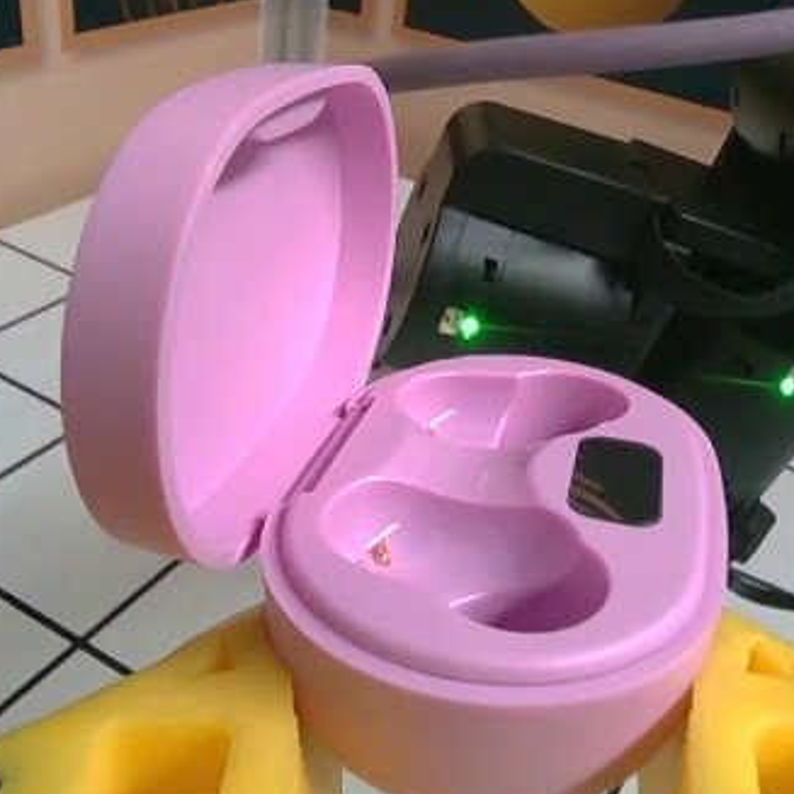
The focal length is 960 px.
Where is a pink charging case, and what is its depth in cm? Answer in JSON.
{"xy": [486, 532], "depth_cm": 8.6}
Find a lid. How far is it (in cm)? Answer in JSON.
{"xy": [234, 261], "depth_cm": 9.5}
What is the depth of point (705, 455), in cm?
9.8
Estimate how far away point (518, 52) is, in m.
0.182
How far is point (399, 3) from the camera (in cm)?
81.8
